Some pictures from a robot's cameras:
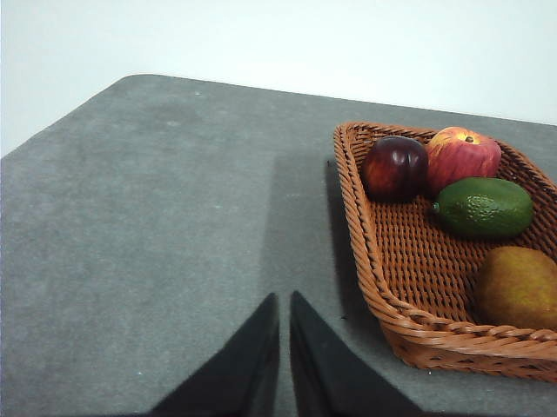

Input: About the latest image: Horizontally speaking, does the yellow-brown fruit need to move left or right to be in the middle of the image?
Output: left
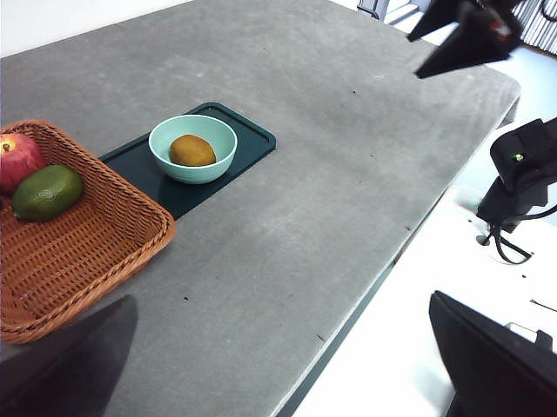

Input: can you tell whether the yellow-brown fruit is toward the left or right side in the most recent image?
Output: left
